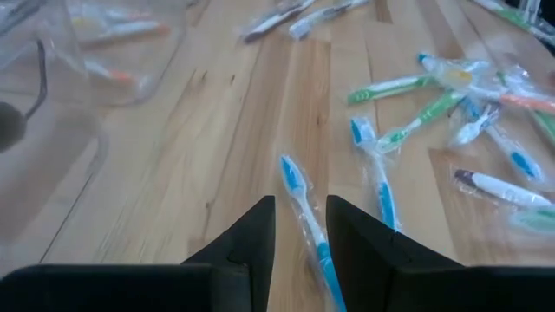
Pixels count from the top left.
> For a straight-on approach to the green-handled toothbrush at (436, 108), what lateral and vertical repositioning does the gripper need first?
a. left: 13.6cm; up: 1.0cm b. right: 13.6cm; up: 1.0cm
b
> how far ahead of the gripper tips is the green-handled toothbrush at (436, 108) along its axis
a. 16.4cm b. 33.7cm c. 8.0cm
a
